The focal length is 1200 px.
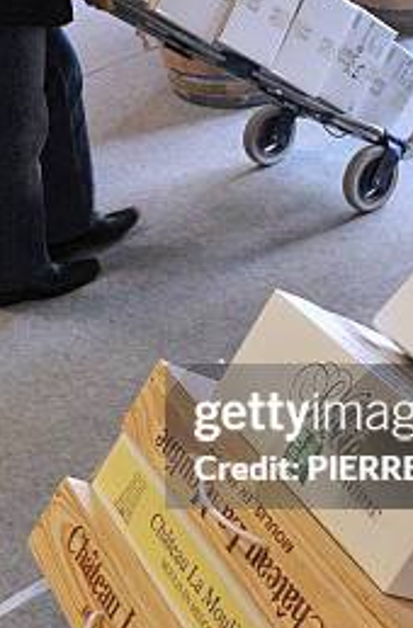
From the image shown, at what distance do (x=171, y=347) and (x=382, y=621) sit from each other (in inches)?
68.0

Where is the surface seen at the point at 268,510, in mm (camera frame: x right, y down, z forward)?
(63, 196, 1231)

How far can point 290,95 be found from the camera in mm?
3041

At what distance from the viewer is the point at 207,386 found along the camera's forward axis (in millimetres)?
1435

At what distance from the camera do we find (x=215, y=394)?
53.8 inches

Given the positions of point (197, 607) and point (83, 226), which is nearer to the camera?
point (197, 607)

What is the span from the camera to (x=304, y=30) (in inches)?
116

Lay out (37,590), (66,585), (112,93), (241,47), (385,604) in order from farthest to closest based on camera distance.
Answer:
(112,93) > (241,47) > (37,590) > (66,585) > (385,604)

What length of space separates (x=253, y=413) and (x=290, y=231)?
78.3 inches

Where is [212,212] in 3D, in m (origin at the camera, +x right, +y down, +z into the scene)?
(0.02, -0.29, 3.41)

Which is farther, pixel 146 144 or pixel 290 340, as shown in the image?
pixel 146 144

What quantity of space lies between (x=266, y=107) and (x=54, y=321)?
1.02 m

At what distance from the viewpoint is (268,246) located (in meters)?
3.18

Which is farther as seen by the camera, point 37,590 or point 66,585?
point 37,590

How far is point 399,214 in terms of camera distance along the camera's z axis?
10.7ft

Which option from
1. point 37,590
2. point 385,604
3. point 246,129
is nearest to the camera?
point 385,604

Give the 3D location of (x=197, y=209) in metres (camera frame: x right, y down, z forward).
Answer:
(-0.02, -0.30, 3.43)

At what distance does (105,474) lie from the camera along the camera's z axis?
1444 mm

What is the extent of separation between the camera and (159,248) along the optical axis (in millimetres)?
3239

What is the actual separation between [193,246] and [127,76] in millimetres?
1428

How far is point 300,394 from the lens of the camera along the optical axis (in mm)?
1248

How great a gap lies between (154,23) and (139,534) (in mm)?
1747

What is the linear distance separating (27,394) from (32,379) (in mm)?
56
